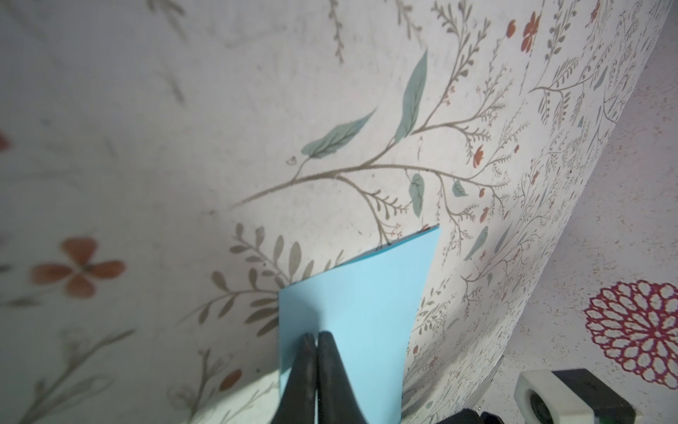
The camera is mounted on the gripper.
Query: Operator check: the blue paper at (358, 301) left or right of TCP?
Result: right
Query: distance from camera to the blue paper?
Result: 4 inches
